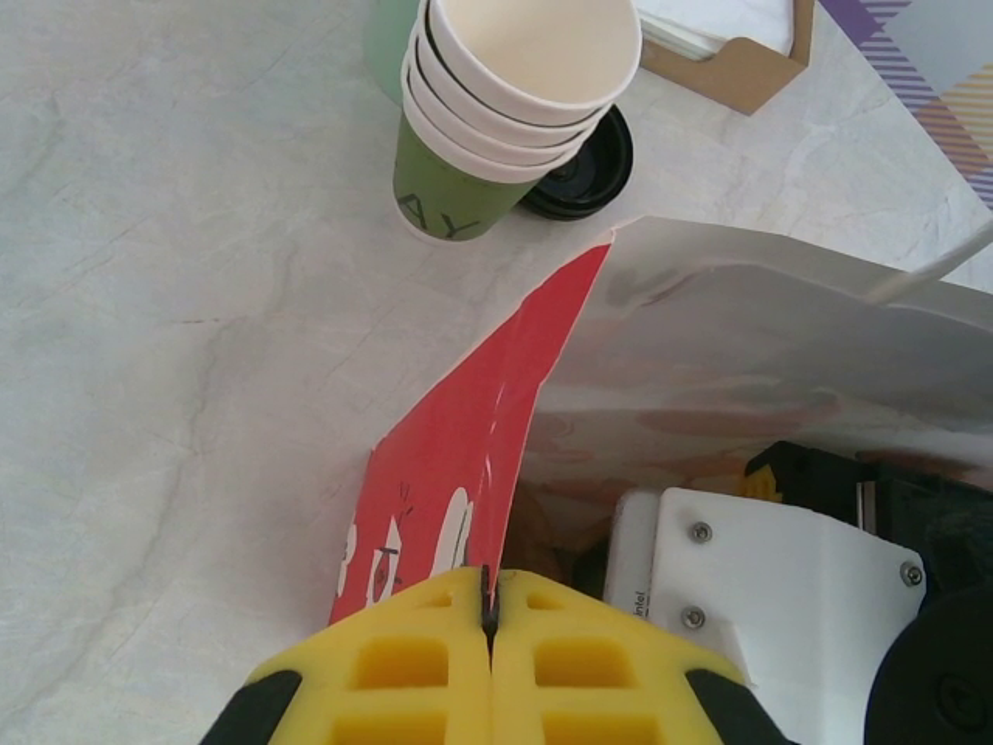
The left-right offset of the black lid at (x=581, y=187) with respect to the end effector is six centimetres right.
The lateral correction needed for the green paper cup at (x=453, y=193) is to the left.
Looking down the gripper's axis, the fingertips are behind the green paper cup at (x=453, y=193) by twenty-four centimetres.
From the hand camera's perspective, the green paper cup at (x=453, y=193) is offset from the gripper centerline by two centimetres up.
